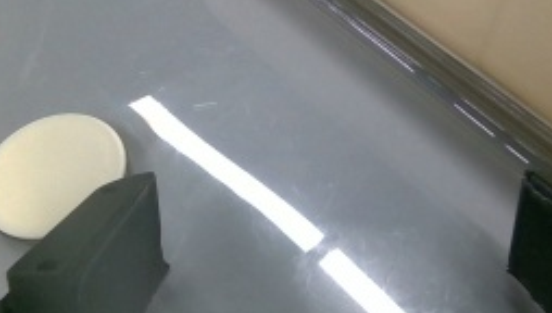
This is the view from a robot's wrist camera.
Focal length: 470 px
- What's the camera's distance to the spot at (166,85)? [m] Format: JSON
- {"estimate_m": 0.136}
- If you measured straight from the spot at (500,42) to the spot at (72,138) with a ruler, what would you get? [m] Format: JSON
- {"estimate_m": 0.111}
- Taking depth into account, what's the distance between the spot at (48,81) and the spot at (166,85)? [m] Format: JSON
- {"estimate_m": 0.035}
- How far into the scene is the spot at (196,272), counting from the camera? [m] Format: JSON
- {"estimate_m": 0.106}
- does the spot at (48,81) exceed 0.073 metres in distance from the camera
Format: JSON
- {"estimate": true}
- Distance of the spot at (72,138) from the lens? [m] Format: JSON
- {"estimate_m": 0.123}
